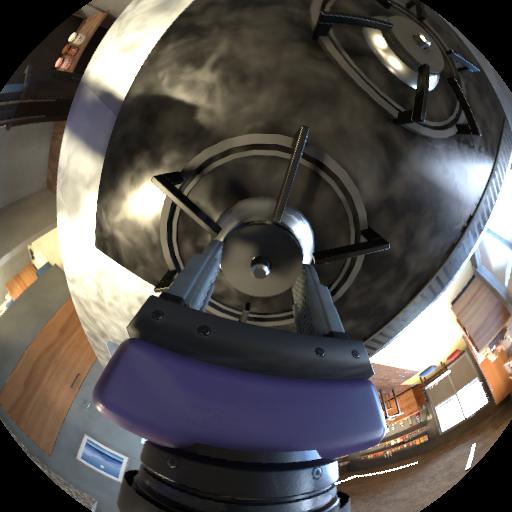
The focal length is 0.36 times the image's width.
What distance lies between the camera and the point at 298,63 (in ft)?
0.281

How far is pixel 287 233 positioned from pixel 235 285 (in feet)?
0.214

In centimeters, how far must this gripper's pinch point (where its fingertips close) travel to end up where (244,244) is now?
2.5

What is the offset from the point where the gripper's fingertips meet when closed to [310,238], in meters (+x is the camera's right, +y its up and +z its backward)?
(0.044, 0.024, -0.001)

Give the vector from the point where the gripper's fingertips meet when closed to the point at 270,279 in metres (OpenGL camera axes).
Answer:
(0.009, -0.011, -0.001)

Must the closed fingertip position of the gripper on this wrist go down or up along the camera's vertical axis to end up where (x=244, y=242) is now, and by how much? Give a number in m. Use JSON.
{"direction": "up", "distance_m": 0.019}

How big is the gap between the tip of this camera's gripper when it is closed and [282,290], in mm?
30

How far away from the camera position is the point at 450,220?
13.0 centimetres

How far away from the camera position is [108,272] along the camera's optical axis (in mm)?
223

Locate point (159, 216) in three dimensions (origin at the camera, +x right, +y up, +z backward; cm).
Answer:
(-9.6, 3.9, -16.1)

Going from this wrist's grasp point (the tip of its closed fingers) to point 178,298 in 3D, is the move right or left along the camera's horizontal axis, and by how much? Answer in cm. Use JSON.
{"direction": "left", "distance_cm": 3.9}

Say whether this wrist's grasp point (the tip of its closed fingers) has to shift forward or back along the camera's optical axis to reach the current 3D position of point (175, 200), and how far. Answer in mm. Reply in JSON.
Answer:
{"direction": "back", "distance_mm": 41}

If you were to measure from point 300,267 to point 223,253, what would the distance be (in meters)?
0.063

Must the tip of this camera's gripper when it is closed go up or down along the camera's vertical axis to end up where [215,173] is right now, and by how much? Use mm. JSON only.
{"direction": "up", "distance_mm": 77}

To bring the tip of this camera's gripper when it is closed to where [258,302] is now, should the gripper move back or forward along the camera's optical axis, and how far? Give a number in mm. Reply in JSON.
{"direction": "forward", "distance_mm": 51}

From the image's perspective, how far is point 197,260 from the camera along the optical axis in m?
0.110

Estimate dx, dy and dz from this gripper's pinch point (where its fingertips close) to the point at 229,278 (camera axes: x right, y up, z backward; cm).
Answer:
(-2.6, -1.1, -0.3)

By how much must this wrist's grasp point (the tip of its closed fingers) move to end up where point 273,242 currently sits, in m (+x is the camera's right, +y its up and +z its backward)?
(0.010, 0.019, 0.016)

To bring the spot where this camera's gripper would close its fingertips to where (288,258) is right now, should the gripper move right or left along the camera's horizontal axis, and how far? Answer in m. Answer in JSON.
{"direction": "right", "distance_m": 0.022}

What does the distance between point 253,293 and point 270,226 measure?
65mm
